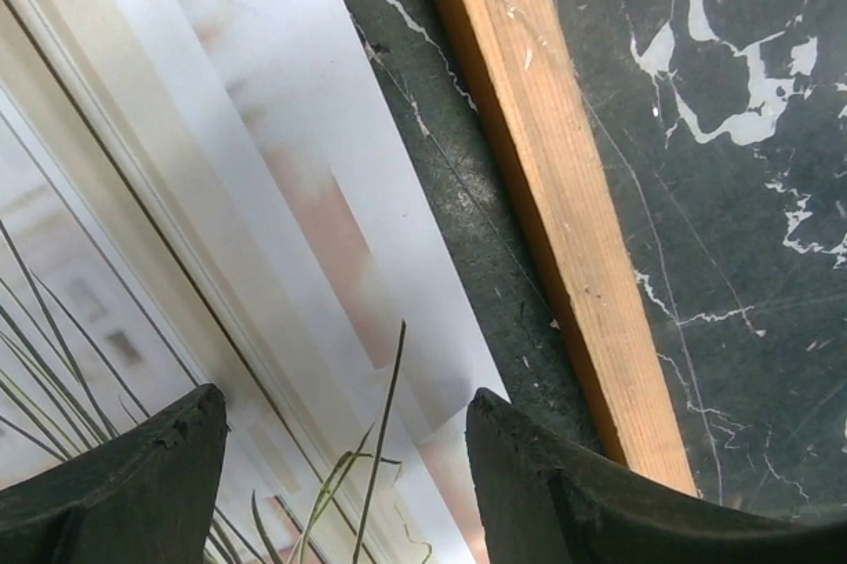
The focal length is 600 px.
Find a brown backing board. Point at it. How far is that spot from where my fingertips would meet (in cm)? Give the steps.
Where the fingertips would meet: at (343, 397), depth ≈ 14.9 cm
Brown backing board: at (500, 19), depth ≈ 11.6 cm
Ahead = object depth - fingertip depth = 11.6 - 14.9 = -3.3 cm
Right of the fingertips ≈ 3.1 cm
Down from the fingertips ≈ -7.8 cm
Straight-line distance = √(ahead² + right² + down²) = √((-3.3)² + 3.1² + (-7.8)²) = 9.0 cm
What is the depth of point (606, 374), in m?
0.153
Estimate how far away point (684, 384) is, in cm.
16.7
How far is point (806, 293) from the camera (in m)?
0.157
